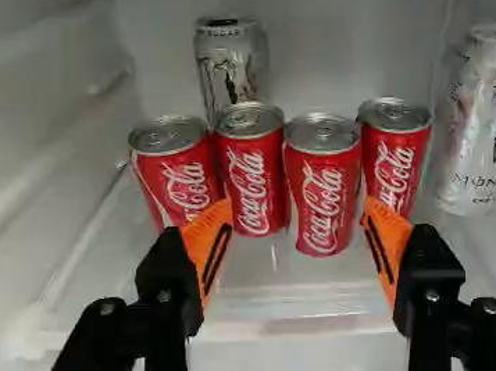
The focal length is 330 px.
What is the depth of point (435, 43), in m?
0.39
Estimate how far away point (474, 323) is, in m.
0.11
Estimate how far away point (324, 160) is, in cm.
21.3
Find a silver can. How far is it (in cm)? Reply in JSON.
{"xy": [231, 68], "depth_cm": 28.1}
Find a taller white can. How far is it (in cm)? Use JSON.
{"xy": [495, 124], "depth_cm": 23.9}
